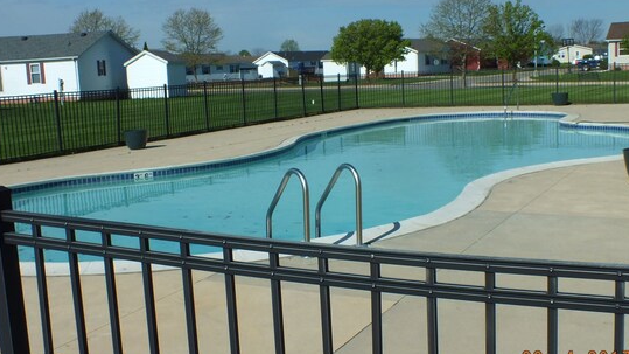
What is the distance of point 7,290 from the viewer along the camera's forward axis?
3.64 metres

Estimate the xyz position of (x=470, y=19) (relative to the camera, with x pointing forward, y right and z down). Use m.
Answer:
(61.56, 13.15, -13.24)

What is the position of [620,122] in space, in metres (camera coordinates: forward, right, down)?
(23.13, 9.71, -1.74)

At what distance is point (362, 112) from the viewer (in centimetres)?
3193

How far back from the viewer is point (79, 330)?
3523 mm

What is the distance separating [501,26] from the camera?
48.6 meters

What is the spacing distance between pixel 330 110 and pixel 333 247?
30.2 metres

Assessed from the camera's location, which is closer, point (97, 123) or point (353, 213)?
point (353, 213)

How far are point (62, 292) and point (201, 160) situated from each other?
10265mm

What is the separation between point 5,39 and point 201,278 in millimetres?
55032

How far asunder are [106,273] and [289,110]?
3089cm

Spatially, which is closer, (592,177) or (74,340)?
(74,340)

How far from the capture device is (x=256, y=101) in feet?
142

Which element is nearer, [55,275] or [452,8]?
[55,275]

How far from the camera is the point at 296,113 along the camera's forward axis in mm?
31977

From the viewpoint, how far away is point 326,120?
28.3 m

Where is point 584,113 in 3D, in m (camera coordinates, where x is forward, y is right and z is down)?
(26.73, 9.88, -2.31)

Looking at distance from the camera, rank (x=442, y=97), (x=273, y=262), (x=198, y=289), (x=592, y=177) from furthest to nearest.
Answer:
(x=442, y=97), (x=592, y=177), (x=198, y=289), (x=273, y=262)

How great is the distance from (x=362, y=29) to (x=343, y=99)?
1275 inches

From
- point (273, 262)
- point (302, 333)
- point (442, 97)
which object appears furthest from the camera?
point (442, 97)

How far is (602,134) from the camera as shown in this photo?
22170mm

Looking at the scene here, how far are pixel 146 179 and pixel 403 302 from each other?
10551 mm

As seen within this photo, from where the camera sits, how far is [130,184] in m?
15.7
